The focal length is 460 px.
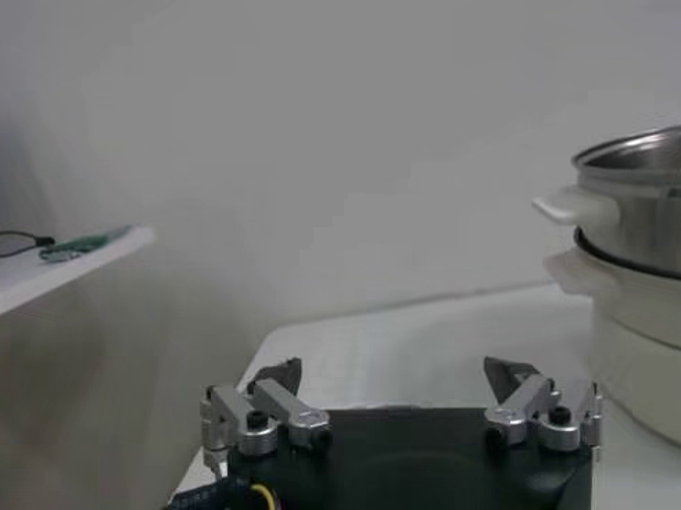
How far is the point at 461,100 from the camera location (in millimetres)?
636

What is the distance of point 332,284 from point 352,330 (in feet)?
0.315

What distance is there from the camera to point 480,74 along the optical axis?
0.622m

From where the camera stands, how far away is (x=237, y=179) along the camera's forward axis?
0.714 m

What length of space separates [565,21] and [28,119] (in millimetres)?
805

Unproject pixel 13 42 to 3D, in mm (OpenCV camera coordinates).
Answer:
(-486, -316, 709)

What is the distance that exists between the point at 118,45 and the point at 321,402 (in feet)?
1.925

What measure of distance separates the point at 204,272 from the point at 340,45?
0.411 m

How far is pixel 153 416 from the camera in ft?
2.810

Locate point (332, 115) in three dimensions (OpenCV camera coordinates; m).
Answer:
(-0.011, -0.203, 0.668)

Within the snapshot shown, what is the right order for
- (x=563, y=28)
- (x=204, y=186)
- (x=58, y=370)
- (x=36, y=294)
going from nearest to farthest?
(x=36, y=294), (x=563, y=28), (x=204, y=186), (x=58, y=370)

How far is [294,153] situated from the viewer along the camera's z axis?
69.1 cm

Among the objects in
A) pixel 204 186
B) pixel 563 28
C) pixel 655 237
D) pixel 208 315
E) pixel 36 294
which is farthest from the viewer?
pixel 208 315

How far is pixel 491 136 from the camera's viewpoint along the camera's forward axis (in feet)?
2.108

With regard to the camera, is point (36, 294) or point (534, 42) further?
point (534, 42)

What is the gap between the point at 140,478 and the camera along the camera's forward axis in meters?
0.902

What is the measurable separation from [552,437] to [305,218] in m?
0.595

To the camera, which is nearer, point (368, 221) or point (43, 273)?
point (43, 273)

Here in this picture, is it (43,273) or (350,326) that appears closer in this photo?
(43,273)

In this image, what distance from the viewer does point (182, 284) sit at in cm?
77.5

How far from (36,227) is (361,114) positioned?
57.2 centimetres

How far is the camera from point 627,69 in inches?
23.35

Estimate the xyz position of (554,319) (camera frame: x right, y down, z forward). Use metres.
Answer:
(0.279, 0.084, 0.574)
